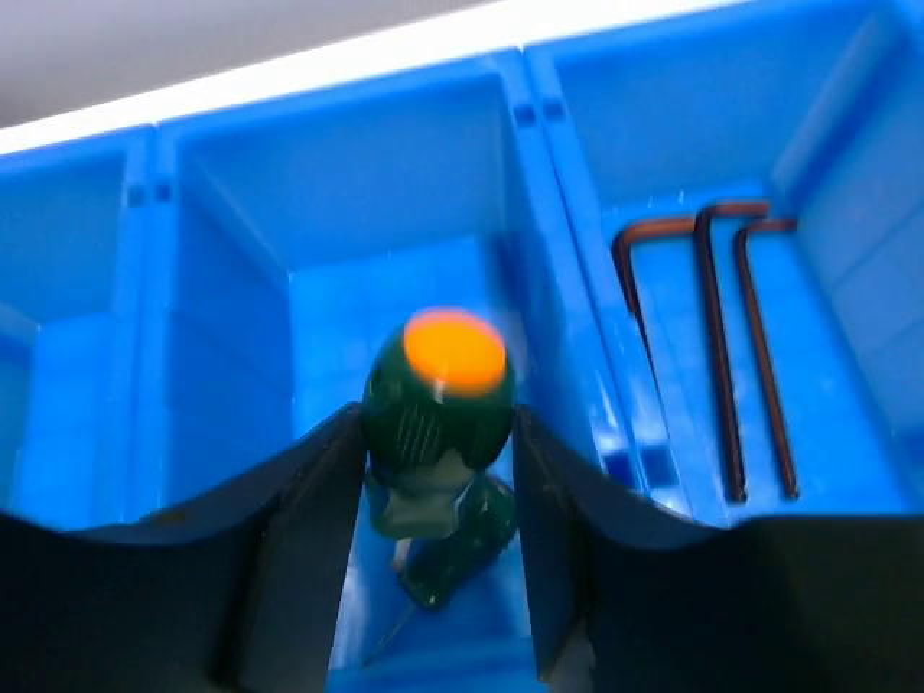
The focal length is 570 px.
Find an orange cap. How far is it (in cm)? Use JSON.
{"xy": [454, 350], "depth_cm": 13.0}
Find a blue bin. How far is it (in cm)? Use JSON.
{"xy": [72, 198], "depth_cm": 24.6}
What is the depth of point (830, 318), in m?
0.28
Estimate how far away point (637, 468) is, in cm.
15.9
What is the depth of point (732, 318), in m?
0.28
